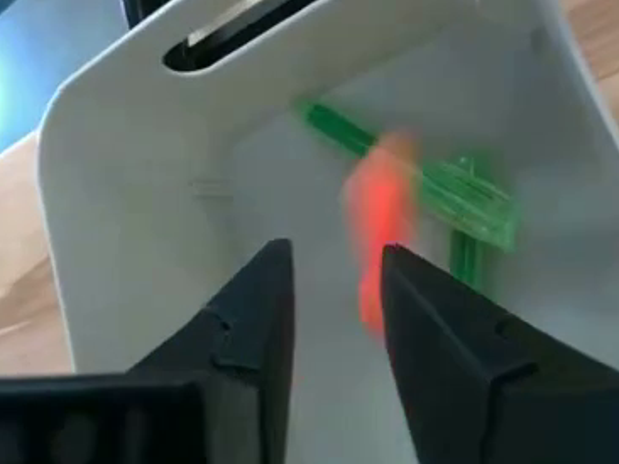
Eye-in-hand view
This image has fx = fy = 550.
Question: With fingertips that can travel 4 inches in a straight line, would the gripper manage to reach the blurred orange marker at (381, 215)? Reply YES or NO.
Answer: YES

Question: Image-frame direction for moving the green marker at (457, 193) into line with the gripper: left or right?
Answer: left

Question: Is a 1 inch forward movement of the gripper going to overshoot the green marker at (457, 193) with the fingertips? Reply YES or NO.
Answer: NO

